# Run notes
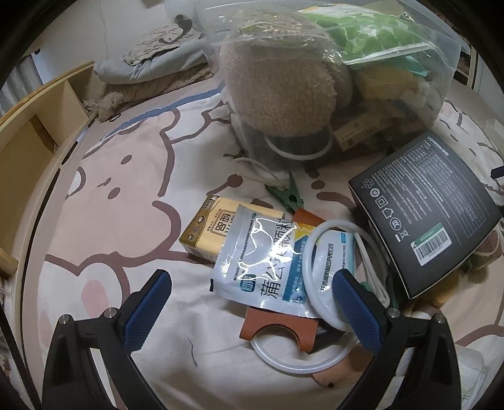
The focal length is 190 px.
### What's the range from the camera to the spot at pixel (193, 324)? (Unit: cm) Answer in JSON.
{"result_cm": 13.0}

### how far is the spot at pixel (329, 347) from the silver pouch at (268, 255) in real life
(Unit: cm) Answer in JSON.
{"result_cm": 7.7}

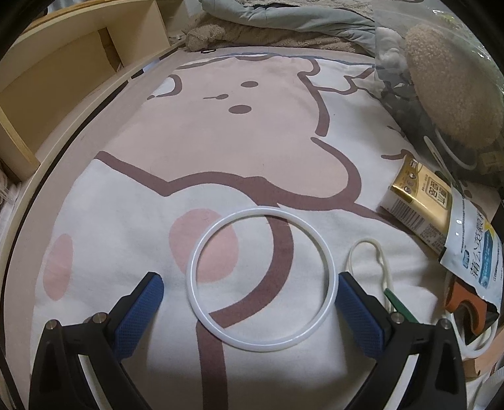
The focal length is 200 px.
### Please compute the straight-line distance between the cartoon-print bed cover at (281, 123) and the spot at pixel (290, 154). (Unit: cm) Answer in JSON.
{"result_cm": 5.1}

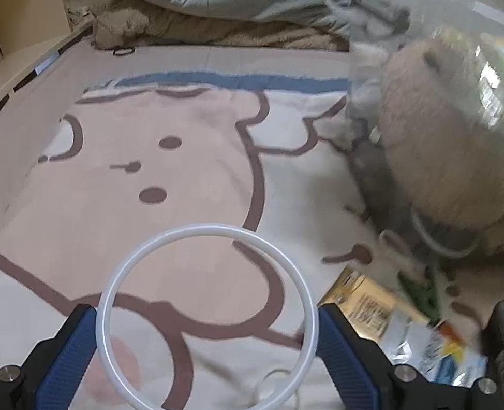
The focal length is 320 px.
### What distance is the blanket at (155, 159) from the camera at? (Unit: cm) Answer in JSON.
{"result_cm": 31.2}

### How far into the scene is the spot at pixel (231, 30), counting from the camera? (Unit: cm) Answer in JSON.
{"result_cm": 61.7}

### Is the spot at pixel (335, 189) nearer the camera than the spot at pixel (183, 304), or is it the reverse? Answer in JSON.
{"result": "spot at pixel (183, 304)"}

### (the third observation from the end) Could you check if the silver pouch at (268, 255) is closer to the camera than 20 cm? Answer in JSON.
{"result": true}

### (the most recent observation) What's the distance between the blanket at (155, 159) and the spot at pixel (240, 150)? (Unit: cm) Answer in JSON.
{"result_cm": 8.9}

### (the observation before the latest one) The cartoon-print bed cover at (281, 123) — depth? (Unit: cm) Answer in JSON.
{"result_cm": 18.9}

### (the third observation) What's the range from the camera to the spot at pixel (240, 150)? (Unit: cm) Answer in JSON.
{"result_cm": 33.2}

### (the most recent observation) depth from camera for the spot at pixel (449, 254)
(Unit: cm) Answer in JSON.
{"result_cm": 22.9}

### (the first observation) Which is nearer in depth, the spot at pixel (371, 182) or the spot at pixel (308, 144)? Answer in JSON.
{"result": "spot at pixel (371, 182)"}

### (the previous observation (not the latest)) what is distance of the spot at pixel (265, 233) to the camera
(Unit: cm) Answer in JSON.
{"result_cm": 11.5}

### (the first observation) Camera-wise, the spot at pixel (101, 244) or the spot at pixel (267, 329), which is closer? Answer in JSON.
{"result": "spot at pixel (267, 329)"}

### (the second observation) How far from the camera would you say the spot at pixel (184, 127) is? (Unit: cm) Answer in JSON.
{"result_cm": 18.1}

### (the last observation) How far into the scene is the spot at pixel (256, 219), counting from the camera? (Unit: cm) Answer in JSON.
{"result_cm": 26.9}

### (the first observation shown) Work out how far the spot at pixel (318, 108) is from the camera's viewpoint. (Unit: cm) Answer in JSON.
{"result_cm": 14.3}

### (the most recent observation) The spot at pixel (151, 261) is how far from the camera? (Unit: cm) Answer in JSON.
{"result_cm": 22.0}

